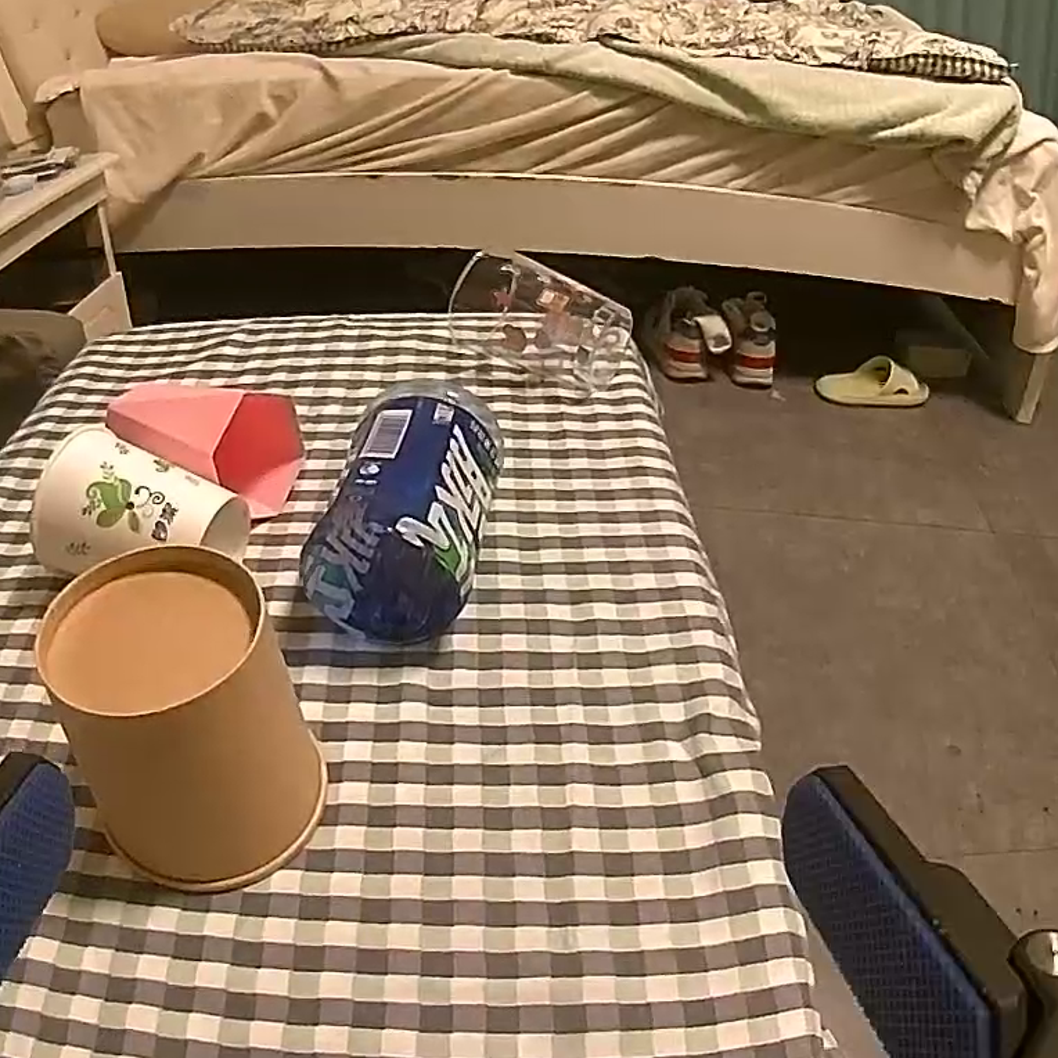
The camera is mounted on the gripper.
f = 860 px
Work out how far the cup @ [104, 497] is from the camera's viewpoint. 13.5 inches.
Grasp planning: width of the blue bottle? 2.3 inches.
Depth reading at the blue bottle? 12.6 inches.
